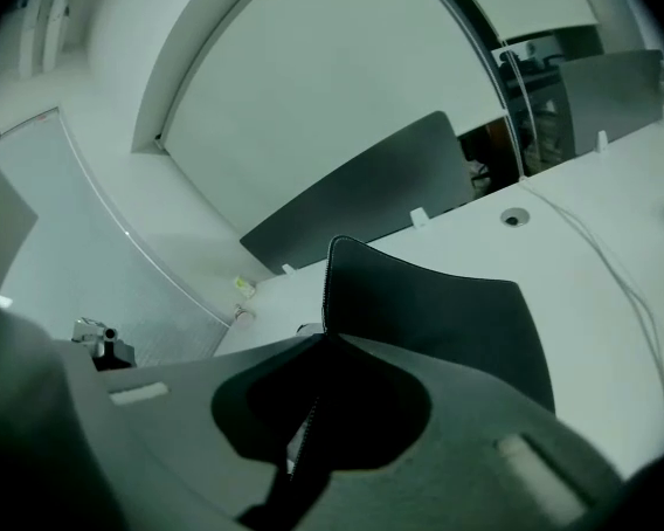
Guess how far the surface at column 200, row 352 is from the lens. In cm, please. Its depth is about 69.4cm.
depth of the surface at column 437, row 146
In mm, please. Roughly 303mm from the viewpoint.
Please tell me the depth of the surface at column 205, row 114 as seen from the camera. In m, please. That's 0.456m.
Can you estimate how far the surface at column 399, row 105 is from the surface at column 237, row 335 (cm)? My estimate is 103.3cm.
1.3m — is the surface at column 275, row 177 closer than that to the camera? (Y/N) Y.
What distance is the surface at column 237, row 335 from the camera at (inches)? 28.3in from the camera.
